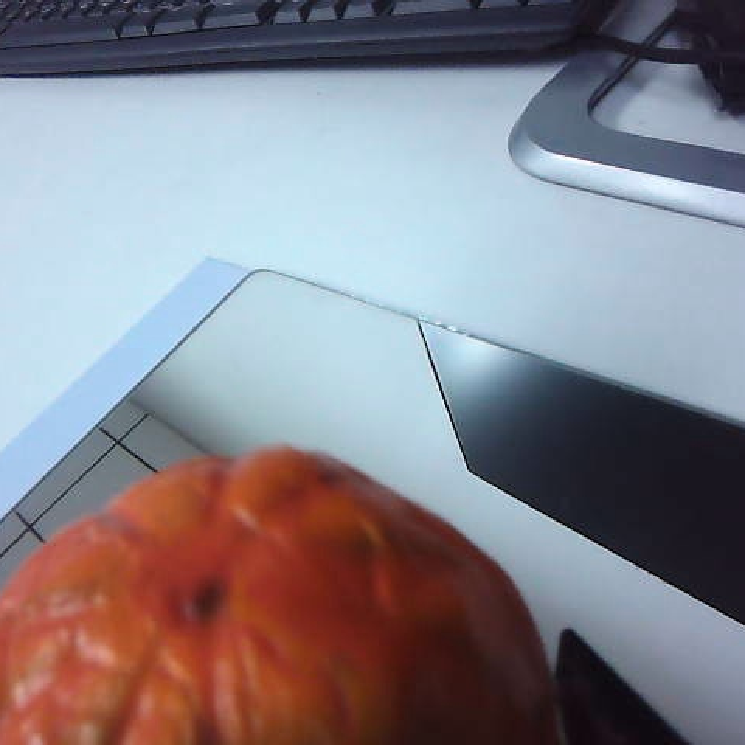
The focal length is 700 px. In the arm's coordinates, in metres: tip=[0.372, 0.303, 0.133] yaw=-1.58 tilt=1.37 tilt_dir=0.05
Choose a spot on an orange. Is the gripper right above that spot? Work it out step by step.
Orange: pixel (249, 621)
Going straight down, the gripper lands at: (284, 644)
Gap right in the picture: about 0.008 m (as if seen from straight overhead; perspective puts the point's pixel left of the landing spot)
Gap up in the picture: about -0.012 m (as if seen from straight overhead; perspective puts the point's pixel above the landing spot)
Picture right, in the arm's axes = (cos(yaw), sin(yaw)) = (cos(-1.58), sin(-1.58)) = (-0.009, -1.000)
Picture up, in the arm's axes = (-sin(yaw), cos(yaw)) = (1.000, -0.009)
Move = gap right * picture right + gap up * picture up = 0.008 * (-0.009, -1.000) + (-0.012) * (1.000, -0.009) = (-0.012, -0.008) m
Goal = tip + move = (0.372, 0.303) + (-0.012, -0.008) = (0.360, 0.295) m
Distance to move = sqrt((-0.012)^2 + (-0.008)^2) = 0.014 m
Lined up (within 0.02 m)? 0.014 < 0.02, so yes
